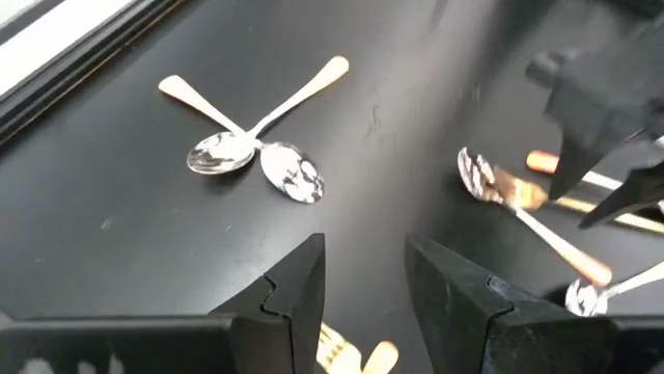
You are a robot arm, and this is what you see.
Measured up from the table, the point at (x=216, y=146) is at three centimetres.
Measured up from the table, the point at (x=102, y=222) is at zero centimetres.
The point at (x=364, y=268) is zero centimetres above the table.
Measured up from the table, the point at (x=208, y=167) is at three centimetres.
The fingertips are eighteen centimetres off the table.
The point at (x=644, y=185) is eleven centimetres above the table.
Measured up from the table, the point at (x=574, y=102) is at fifteen centimetres.
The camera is twenty-eight centimetres above the table.
